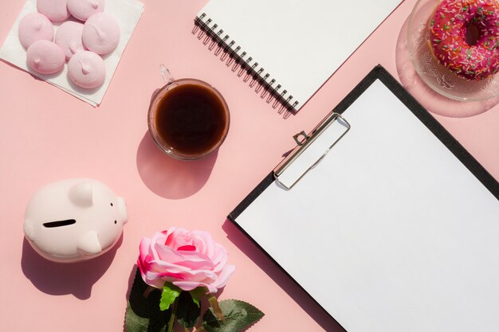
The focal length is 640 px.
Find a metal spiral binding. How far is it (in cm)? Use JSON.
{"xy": [243, 64], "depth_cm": 71.1}
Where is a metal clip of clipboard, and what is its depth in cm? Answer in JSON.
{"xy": [308, 144], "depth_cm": 68.9}
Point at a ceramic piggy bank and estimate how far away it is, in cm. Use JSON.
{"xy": [74, 220], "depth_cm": 62.4}
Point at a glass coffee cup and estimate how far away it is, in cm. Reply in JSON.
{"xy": [187, 118], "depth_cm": 68.2}
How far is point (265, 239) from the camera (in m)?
0.693
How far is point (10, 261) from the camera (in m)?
0.695
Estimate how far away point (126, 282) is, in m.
0.701
